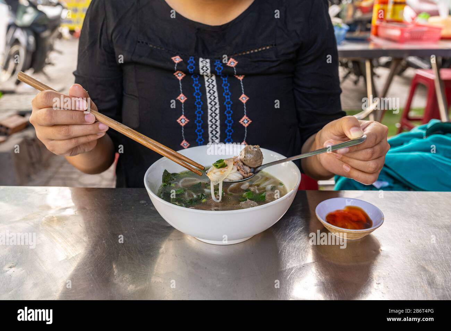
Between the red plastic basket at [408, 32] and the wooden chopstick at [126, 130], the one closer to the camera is the wooden chopstick.
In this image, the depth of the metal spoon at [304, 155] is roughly 0.666 m.
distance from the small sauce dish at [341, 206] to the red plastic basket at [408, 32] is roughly 1.188 m
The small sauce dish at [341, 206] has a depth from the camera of 0.704 m.
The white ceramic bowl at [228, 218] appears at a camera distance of 0.584 m.
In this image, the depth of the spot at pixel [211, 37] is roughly 0.858 m.
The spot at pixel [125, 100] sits 0.891 m from the camera.
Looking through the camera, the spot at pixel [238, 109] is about 0.873 m away.
